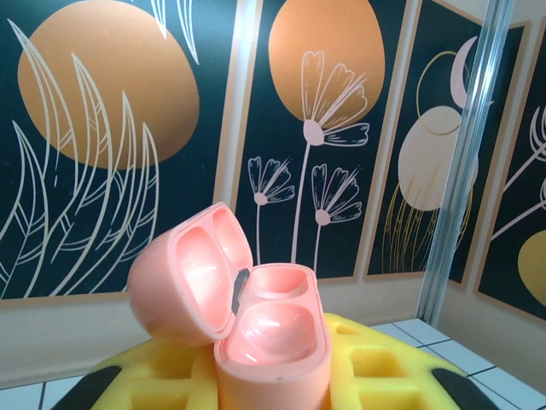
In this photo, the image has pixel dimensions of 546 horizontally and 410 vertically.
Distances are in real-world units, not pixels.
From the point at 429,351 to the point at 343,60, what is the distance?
61.7 centimetres

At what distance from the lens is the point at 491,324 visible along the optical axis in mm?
769

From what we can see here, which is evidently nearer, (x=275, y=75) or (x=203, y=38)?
(x=203, y=38)

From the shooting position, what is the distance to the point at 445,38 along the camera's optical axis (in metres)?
0.741

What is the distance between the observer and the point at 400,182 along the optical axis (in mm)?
772

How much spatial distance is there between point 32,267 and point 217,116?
0.349m

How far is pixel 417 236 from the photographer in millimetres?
842

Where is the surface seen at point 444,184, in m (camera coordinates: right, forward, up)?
(0.435, 0.845, 0.057)

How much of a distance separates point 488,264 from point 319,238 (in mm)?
425

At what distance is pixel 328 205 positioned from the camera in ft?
2.263

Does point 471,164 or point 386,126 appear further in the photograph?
point 471,164

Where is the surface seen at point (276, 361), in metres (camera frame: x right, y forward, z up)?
(0.001, 0.065, -0.030)

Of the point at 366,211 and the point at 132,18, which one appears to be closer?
the point at 132,18

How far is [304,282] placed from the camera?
96mm

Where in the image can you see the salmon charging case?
(265, 334)

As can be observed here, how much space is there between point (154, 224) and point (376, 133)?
18.77 inches

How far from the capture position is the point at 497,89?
2.564 ft

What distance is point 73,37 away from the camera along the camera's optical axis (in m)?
0.436
